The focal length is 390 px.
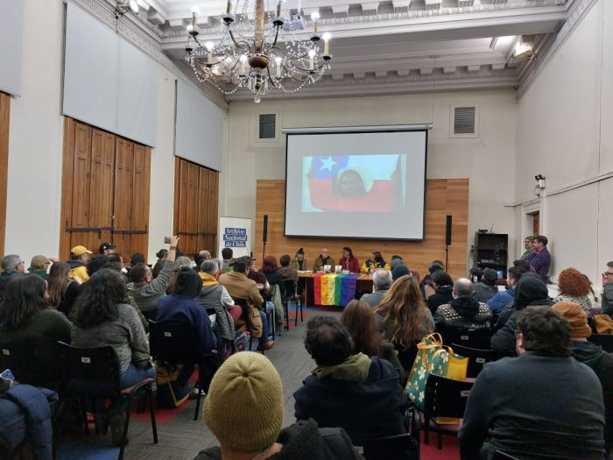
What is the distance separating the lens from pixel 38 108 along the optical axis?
209 inches

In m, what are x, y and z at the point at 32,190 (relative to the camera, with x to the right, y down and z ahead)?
(-3.65, -0.53, 5.24)

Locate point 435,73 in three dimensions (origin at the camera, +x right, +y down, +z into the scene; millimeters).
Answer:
(3138, -3808, 9547)

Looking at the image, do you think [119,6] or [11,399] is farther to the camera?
[119,6]

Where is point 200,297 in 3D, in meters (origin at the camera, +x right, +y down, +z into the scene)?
(-0.96, 0.61, 3.55)

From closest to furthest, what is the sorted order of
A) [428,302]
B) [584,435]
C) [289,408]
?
[584,435]
[289,408]
[428,302]

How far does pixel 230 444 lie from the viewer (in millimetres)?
844

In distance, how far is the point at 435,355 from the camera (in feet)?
8.16

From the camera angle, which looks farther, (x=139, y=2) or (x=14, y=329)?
(x=139, y=2)

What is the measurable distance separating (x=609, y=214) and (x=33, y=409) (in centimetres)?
590

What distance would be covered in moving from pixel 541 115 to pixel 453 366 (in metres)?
6.93

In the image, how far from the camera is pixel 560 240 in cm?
652

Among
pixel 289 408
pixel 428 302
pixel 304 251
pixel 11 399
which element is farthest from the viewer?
pixel 304 251

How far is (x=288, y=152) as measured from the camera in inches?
399

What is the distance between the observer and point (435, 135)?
986cm

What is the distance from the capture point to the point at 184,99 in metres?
8.77

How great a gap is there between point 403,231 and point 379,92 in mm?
3627

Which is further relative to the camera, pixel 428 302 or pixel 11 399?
pixel 428 302

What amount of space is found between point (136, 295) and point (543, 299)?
10.8ft

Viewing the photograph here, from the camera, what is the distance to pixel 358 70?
9570 millimetres

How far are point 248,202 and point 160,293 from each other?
7.57 meters

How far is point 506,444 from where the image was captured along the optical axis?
1.51m

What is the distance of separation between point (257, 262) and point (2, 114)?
268 inches
